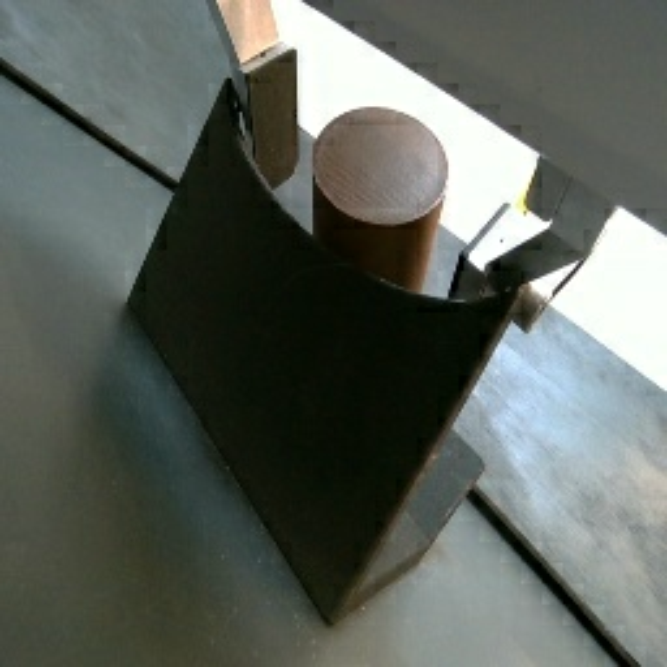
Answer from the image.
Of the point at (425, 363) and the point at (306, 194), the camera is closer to the point at (425, 363).
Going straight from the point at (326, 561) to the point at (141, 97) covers 40.5 centimetres.
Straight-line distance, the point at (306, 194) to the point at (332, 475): 42.8 centimetres.
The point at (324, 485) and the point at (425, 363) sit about 3.6 centimetres from each other.
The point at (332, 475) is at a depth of 10.6 centimetres.
